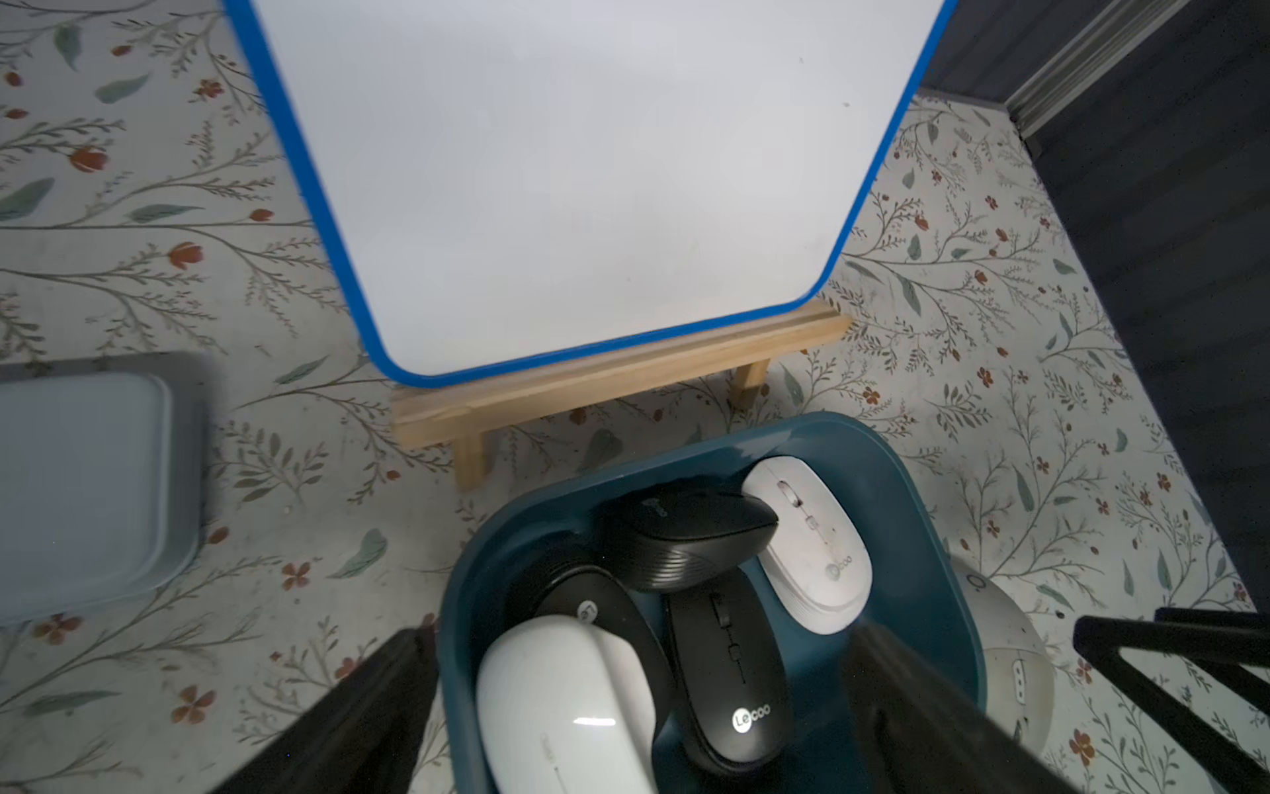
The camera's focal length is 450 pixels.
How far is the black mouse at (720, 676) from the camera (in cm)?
24.2
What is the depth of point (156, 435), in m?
0.190
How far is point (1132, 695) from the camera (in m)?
0.184
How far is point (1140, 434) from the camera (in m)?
0.417
